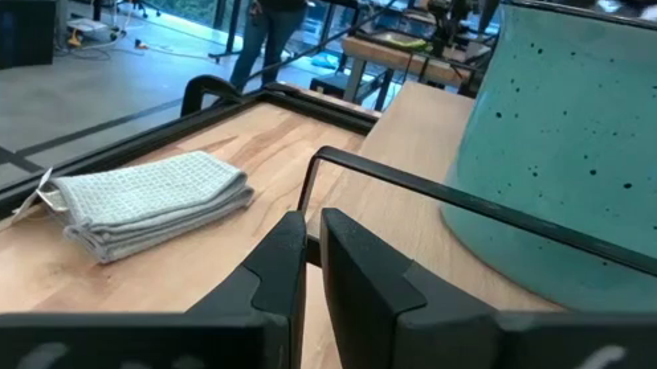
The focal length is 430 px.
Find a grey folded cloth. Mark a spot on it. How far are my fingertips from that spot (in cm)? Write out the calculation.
Where the fingertips would meet: pixel (310, 228), depth ≈ 11.0 cm
Grey folded cloth: pixel (154, 203), depth ≈ 39.7 cm
Forward = object depth - fingertip depth = 39.7 - 11.0 = 28.7 cm
Right of the fingertips ≈ -11.8 cm
Down from the fingertips ≈ 2.7 cm
Total distance = sqrt(forward^2 + right^2 + down^2) = sqrt(28.7^2 + (-11.8)^2 + 2.7^2) = 31.1 cm
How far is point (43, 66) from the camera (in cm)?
334.1
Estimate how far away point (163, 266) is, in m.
0.350
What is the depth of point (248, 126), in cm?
68.4
